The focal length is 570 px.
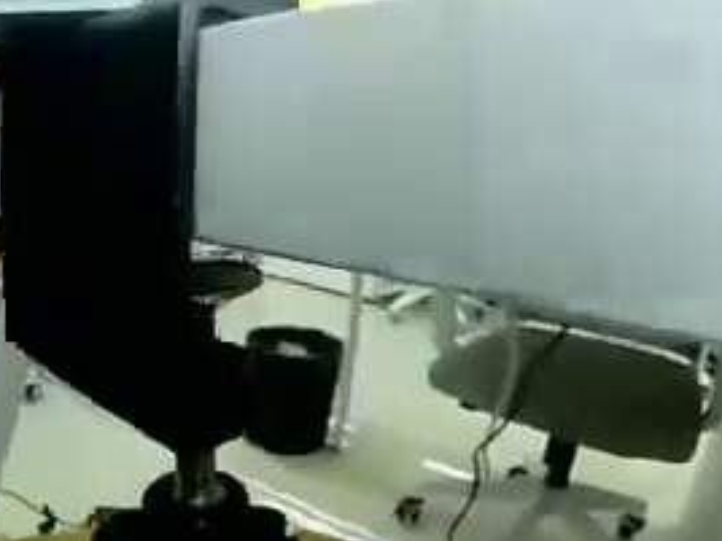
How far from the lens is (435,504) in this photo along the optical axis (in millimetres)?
1241

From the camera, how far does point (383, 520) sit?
46.16 inches

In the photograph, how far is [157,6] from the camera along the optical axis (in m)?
0.056

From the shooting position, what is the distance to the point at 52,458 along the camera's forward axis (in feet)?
3.901

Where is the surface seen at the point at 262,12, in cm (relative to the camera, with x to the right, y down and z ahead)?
(-1.0, -3.1, 6.2)

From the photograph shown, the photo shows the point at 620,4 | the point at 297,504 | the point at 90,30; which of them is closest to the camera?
the point at 620,4

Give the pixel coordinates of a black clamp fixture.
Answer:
(98,254)

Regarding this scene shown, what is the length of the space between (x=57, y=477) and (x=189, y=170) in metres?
1.345

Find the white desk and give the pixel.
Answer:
(610, 149)

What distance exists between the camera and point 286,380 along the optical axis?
1.421 metres

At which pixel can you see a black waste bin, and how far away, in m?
(292, 394), 1.431 m

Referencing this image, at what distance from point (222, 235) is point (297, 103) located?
0.054 feet

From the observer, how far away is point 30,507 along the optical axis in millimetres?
970

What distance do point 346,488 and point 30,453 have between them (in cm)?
78.3

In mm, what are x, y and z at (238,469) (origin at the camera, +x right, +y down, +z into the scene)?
(-283, 495, 1325)

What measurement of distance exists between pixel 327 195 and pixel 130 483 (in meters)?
1.334

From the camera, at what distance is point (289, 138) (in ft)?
0.162

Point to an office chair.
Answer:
[583,405]

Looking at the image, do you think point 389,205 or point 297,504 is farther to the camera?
point 297,504

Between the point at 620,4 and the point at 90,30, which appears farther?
the point at 90,30

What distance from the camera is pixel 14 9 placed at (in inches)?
2.43
